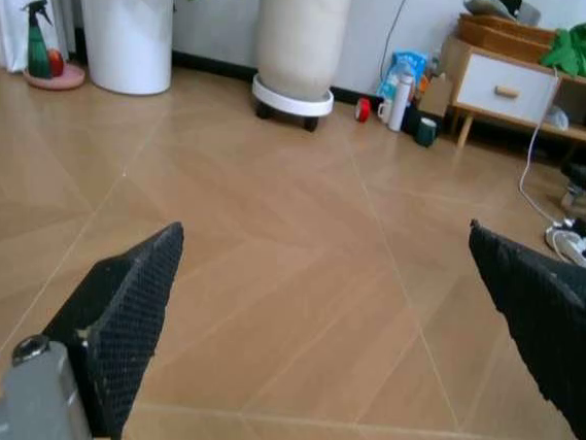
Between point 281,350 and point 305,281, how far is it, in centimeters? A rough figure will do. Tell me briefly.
The estimated distance from point 281,350 to point 305,281 is 18 cm.

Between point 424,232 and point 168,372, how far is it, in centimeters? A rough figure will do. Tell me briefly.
The estimated distance from point 424,232 to point 168,372 is 86 cm.

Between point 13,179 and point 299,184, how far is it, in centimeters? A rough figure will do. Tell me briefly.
The estimated distance from point 13,179 to point 299,184 is 82 cm.

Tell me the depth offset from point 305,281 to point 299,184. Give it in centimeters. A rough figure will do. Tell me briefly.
Along the optical axis, point 299,184 is offset behind point 305,281 by 34 cm.

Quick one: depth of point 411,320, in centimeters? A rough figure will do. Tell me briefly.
The distance between the lens and point 411,320 is 81 cm.

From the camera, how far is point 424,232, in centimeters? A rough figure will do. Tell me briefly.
Along the camera's viewing axis, point 424,232 is 111 cm out.

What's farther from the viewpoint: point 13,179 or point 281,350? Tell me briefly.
Looking at point 13,179 and point 281,350, the one further back is point 13,179.

